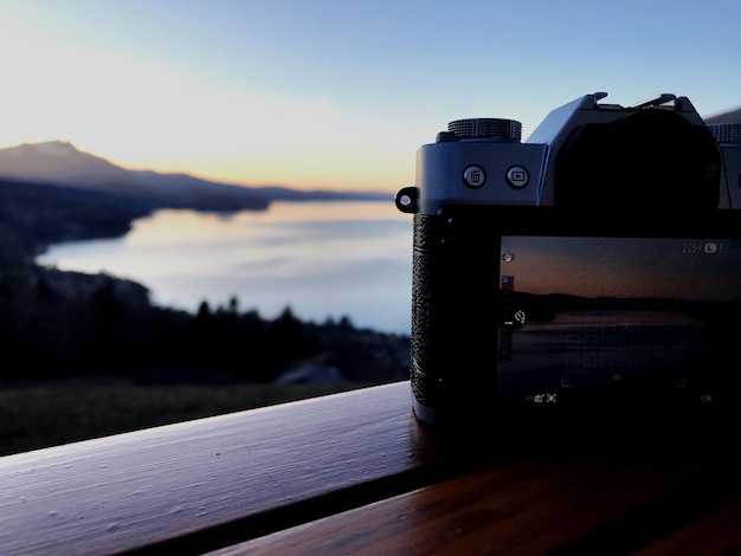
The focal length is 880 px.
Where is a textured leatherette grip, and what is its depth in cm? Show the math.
Location: (425, 309)
Edges: (425, 217), (425, 403)
Span in the image = 403 - 217 = 186 px
Real span ≈ 4.7 cm
Depth = focal length * real span / span in the image = 880 * 4.7 / 186 = 22.2 cm
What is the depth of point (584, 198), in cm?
21.2
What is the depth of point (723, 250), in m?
0.217
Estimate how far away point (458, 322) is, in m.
0.213
